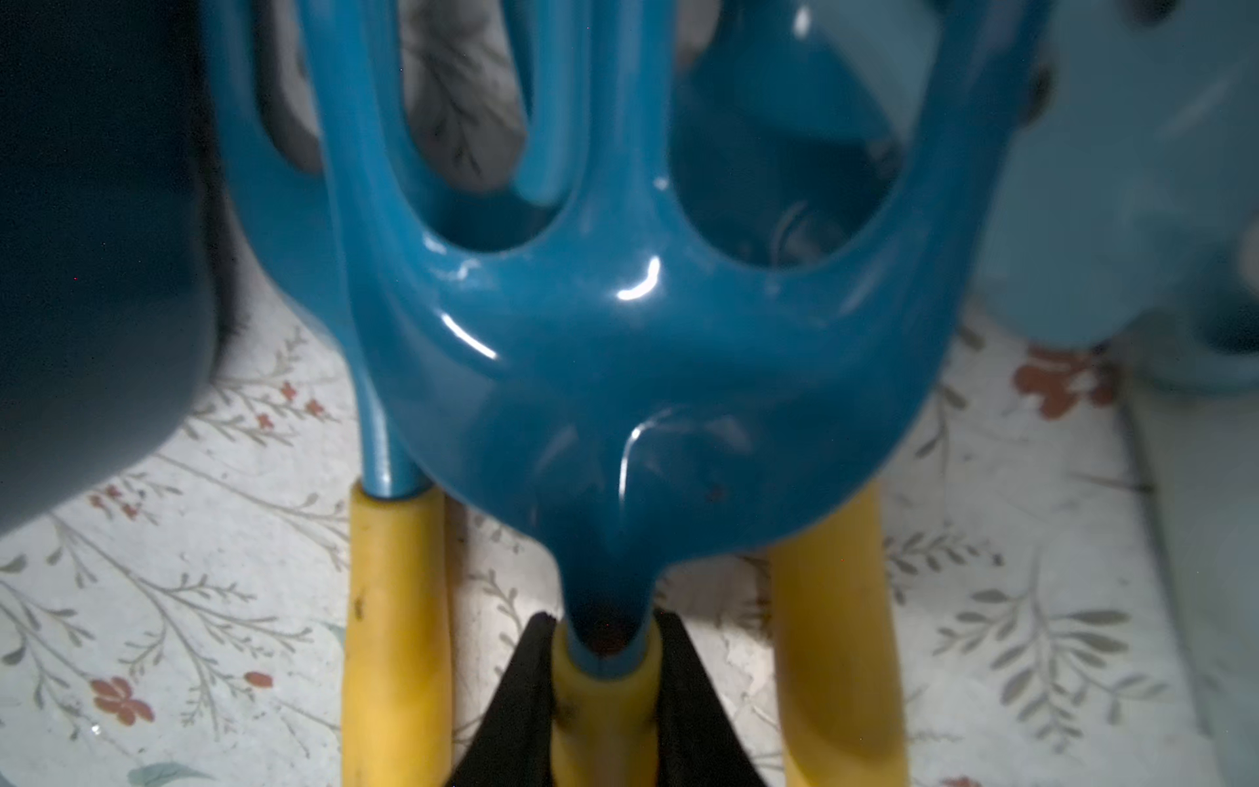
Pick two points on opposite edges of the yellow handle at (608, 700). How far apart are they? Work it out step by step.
Actual size ≈ 1.7 cm
Edge pixels: (555, 699), (657, 701)
Size in the image = sqrt((657 - 555)^2 + (701 - 699)^2) = 102 px
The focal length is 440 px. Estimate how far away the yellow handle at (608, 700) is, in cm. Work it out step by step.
Distance = focal length * actual size / size in the image = 440 * 1.7 / 102 = 7.3 cm
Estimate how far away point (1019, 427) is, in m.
0.088
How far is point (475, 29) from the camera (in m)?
0.076
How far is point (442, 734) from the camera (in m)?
0.104
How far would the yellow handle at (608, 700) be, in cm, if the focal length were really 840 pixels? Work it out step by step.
Distance = focal length * actual size / size in the image = 840 * 1.7 / 102 = 14.0 cm
